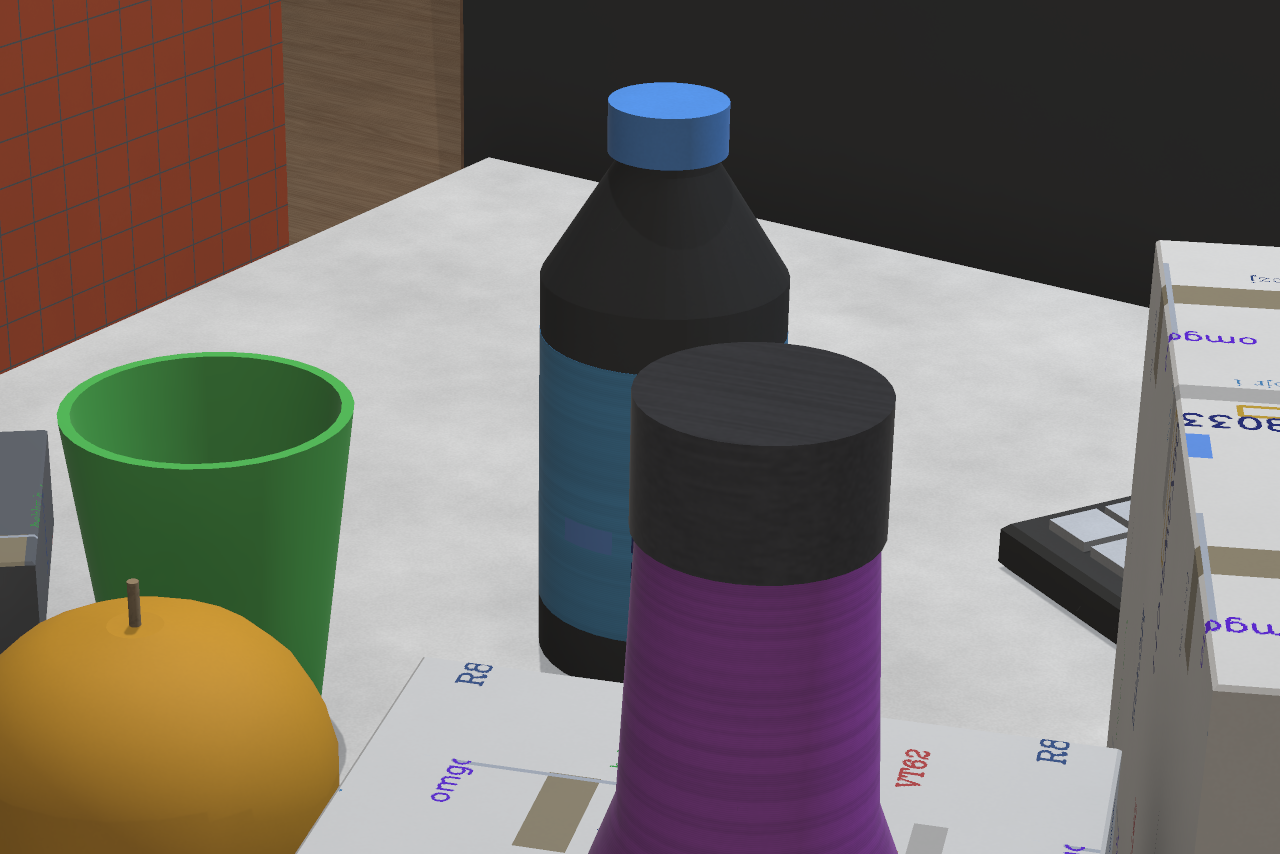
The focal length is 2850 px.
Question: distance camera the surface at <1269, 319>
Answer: Around 581 mm.

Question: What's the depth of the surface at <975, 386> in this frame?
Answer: Close to 918 mm.

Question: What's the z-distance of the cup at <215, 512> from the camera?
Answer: Depth: 656 mm.

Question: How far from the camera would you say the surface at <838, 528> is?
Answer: I'd say 315 mm.

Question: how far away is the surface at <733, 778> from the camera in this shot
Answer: The depth is 325 mm.

